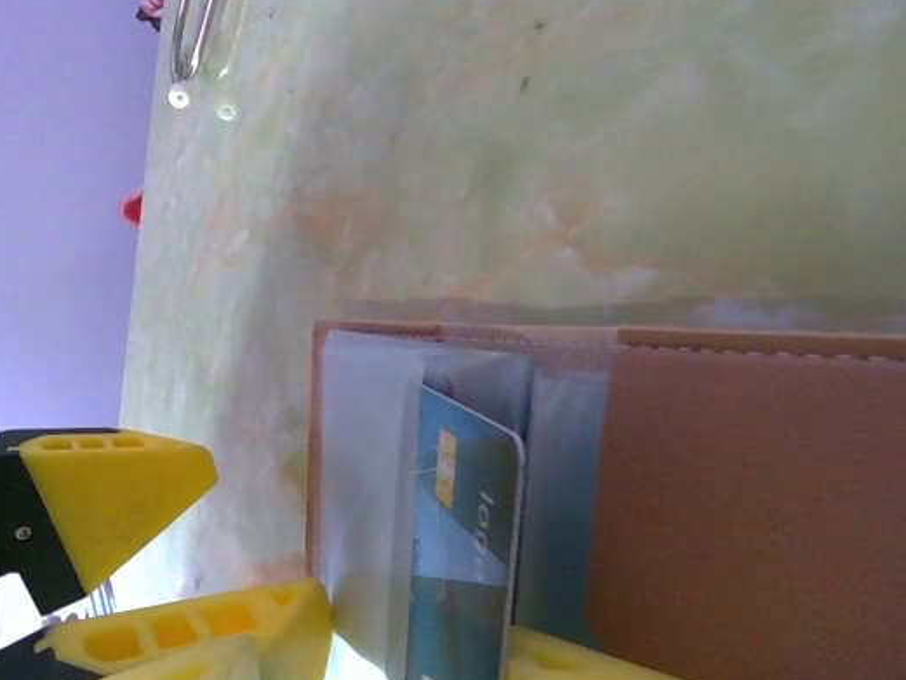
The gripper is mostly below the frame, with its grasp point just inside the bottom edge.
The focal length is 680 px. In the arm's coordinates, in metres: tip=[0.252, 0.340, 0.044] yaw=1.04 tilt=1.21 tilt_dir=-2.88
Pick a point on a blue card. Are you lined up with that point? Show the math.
Blue card: at (466, 571)
Spot straight below the gripper: (455, 656)
Gap right in the image ≈ 0.006 m
Gap up in the image ≈ 0.012 m
Image right, in the arm's axes = (cos(yaw), sin(yaw)) = (cos(1.04), sin(1.04)) = (0.506, 0.862)
Image up, in the arm's axes = (-sin(yaw), cos(yaw)) = (-0.862, 0.506)
Move = gap right × image right + gap up × image up = 0.006 × (0.506, 0.862) + 0.012 × (-0.862, 0.506) = (-0.007, 0.011) m
Target = tip + move = (0.252, 0.340) + (-0.007, 0.011) = (0.245, 0.351) m
Length of the move = √((-0.007)² + 0.011²) = 0.013 m
Lined up (within 0.02 m)? 0.013 < 0.02, so yes
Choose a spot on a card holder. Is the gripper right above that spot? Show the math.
Card holder: at (753, 501)
Spot straight below the gripper: (455, 656)
Gap right in the image ≈ 0.039 m
Gap up in the image ≈ 0.018 m
Image right, in the arm's axes = (cos(yaw), sin(yaw)) = (cos(1.04), sin(1.04)) = (0.506, 0.862)
Image up, in the arm's axes = (-sin(yaw), cos(yaw)) = (-0.862, 0.506)
Move = gap right × image right + gap up × image up = 0.039 × (0.506, 0.862) + 0.018 × (-0.862, 0.506) = (0.004, 0.043) m
Target = tip + move = (0.252, 0.340) + (0.004, 0.043) = (0.256, 0.383) m
Length of the move = √(0.004² + 0.043²) = 0.043 m
Lined up (within 0.02 m)? 0.043 ≥ 0.02, so no
